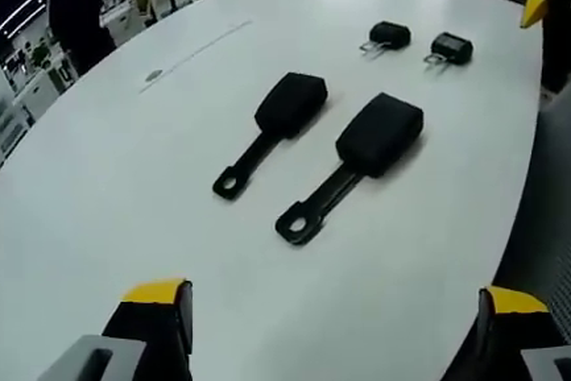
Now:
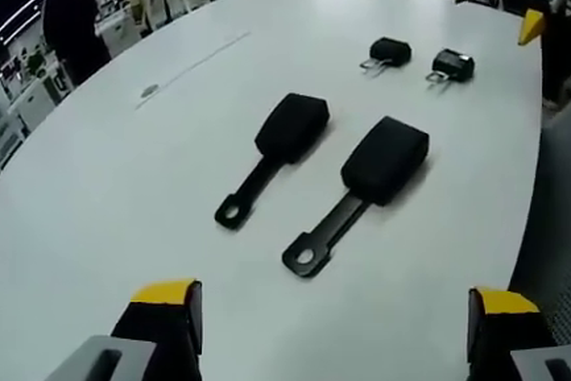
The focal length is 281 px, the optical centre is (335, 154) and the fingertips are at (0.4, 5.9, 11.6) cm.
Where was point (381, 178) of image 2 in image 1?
[376, 152]
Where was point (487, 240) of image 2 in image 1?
[480, 216]
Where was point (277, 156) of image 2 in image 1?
[275, 131]
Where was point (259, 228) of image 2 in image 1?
[255, 198]
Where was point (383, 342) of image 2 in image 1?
[374, 312]
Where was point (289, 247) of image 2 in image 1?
[282, 215]
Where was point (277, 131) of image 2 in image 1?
[276, 107]
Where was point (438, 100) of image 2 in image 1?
[436, 81]
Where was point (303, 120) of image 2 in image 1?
[302, 97]
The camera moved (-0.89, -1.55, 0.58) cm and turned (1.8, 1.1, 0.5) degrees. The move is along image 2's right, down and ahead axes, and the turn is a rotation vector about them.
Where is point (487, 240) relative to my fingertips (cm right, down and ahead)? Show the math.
Same point in image 1: (480, 216)
Lens distortion: too large to triangulate
Depth by eye ≈ 19.5 cm
Right of the camera ≈ 12.2 cm
Down from the camera ≈ 6.9 cm
From the fingertips = (right, down, depth) − fingertips = (12.2, 6.9, 19.5) − (0.4, 5.9, 11.6) = (11.8, 1.0, 7.9) cm
Between the fingers? no
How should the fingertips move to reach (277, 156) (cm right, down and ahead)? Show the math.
Same point in image 1: (275, 131)
Lens distortion: small
With the camera's turn undone = (275, 131) rotated by (-1.8, -1.1, -0.5) degrees = (269, 140)
Shift in y = 140 − 156 = -16 px
Pixels from centre = 140 − 154 = -14 px
Depth = (focal length × move down − pixels from centre × move ahead) ÷ shift = (281 × (-1.55) − (-14) × 0.58) ÷ (-16) = (-435.55 − (-8.12)) ÷ (-16) = -427.43 ÷ (-16) = 26.7 cm
Right of the camera = (x − centre x) × depth ÷ focal length = (277 − 335) × 26.7 ÷ 281 = -5.5 cm
Down from the camera = (y − centre y) × depth ÷ focal length = (156 − 154) × 26.7 ÷ 281 = 0.2 cm
From the fingertips = (right, down, depth) − fingertips = (-5.5, 0.2, 26.7) − (0.4, 5.9, 11.6) = (-5.9, -5.7, 15.1) cm
Between the fingers? no
